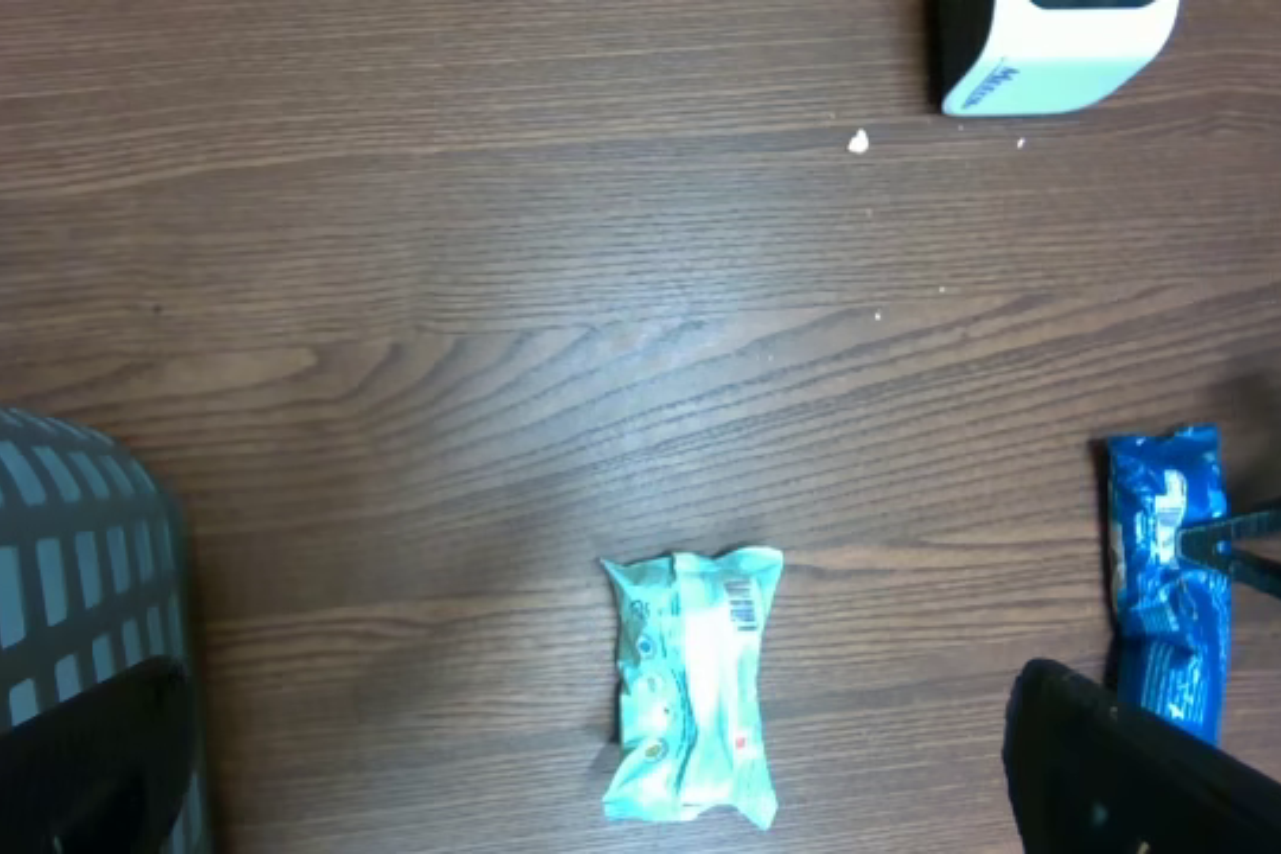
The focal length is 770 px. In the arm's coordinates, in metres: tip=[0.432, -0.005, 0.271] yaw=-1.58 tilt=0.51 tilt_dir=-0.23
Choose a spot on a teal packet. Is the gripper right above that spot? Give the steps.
Teal packet: pixel (693, 601)
Going straight down, the gripper lands at: (519, 520)
Offset right in the image ≈ 0.079 m
Offset up in the image ≈ -0.035 m
Image right, in the arm's axes = (cos(yaw), sin(yaw)) = (cos(-1.58), sin(-1.58)) = (-0.009, -1.000)
Image up, in the arm's axes = (-sin(yaw), cos(yaw)) = (1.000, -0.009)
Move = offset right * image right + offset up * image up = 0.079 * (-0.009, -1.000) + (-0.035) * (1.000, -0.009) = (-0.036, -0.079) m
Goal = tip + move = (0.432, -0.005) + (-0.036, -0.079) = (0.396, -0.084) m
Length of the move = sqrt((-0.036)^2 + (-0.079)^2) = 0.087 m
Lined up (within 0.02 m)? 0.087 >= 0.02, so no
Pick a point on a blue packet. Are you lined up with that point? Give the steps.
Blue packet: pixel (1168, 478)
Going straight down, the gripper lands at: (519, 520)
Offset right in the image ≈ 0.321 m
Offset up in the image ≈ 0.022 m
Image right, in the arm's axes = (cos(yaw), sin(yaw)) = (cos(-1.58), sin(-1.58)) = (-0.009, -1.000)
Image up, in the arm's axes = (-sin(yaw), cos(yaw)) = (1.000, -0.009)
Move = offset right * image right + offset up * image up = 0.321 * (-0.009, -1.000) + 0.022 * (1.000, -0.009) = (0.019, -0.321) m
Goal = tip + move = (0.432, -0.005) + (0.019, -0.321) = (0.451, -0.326) m
Length of the move = sqrt(0.019^2 + (-0.321)^2) = 0.322 m
Lined up (within 0.02 m)? 0.322 >= 0.02, so no
